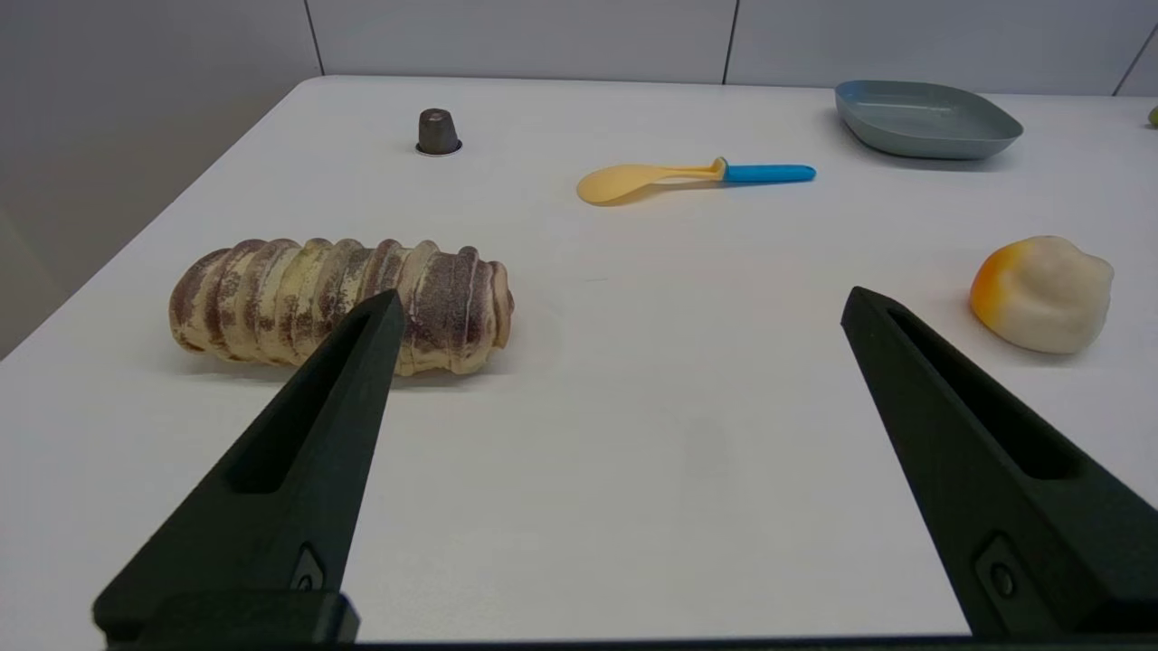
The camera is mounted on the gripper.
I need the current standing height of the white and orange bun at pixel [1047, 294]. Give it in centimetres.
4.3
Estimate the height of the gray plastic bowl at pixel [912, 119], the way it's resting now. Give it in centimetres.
2.3
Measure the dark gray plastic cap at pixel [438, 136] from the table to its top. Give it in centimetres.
2.6
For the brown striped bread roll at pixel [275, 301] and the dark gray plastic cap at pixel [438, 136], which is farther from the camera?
dark gray plastic cap
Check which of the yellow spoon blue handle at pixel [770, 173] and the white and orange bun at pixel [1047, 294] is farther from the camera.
yellow spoon blue handle
